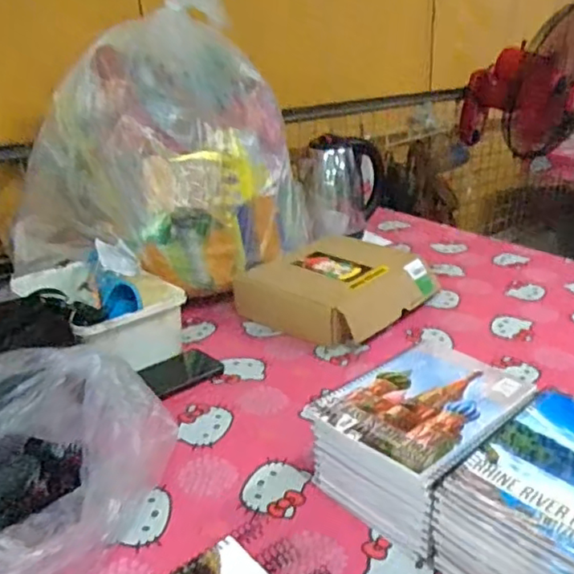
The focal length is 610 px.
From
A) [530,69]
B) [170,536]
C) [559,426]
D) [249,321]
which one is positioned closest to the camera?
[559,426]

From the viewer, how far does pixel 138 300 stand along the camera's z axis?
34.72 inches

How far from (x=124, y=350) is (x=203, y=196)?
0.31 metres

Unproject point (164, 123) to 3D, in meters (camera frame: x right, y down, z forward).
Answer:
(-0.184, -0.249, 1.002)

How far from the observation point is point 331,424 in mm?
578

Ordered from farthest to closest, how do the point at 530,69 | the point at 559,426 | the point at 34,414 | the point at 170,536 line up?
the point at 530,69
the point at 34,414
the point at 170,536
the point at 559,426

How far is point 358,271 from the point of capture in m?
1.03

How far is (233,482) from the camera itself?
2.222 ft

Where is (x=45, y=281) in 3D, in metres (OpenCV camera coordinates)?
(-0.372, -0.004, 1.014)

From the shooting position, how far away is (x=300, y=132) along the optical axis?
5.319 ft

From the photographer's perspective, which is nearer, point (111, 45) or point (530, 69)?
point (111, 45)

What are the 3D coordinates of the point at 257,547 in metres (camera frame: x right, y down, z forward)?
(-0.025, 0.224, 0.512)

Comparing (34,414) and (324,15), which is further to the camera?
(324,15)

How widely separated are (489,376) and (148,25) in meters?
0.86

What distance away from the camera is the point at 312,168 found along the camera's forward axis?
51.88 inches

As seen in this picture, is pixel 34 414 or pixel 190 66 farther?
pixel 190 66

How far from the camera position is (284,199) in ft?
3.66

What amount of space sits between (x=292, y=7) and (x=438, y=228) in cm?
80.7

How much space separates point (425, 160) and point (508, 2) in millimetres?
884

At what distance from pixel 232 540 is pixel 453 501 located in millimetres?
185

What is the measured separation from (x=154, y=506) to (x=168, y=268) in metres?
0.46

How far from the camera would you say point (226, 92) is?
3.592ft

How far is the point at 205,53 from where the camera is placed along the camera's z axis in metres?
1.14
